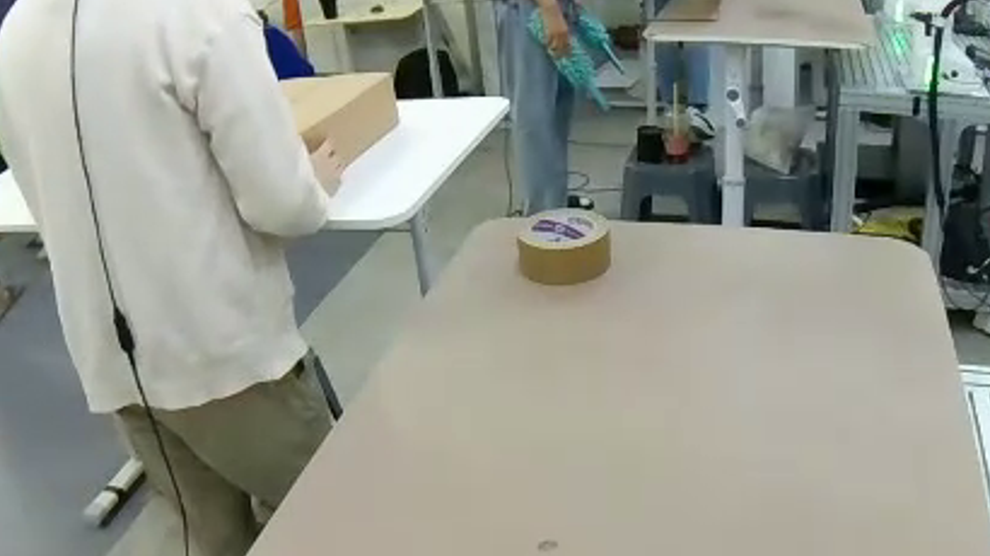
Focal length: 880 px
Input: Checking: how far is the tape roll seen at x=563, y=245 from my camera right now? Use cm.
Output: Roughly 98.8 cm.
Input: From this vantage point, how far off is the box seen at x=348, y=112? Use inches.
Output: Roughly 55.5 in.
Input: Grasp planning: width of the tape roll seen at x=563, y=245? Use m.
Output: Roughly 0.104 m.
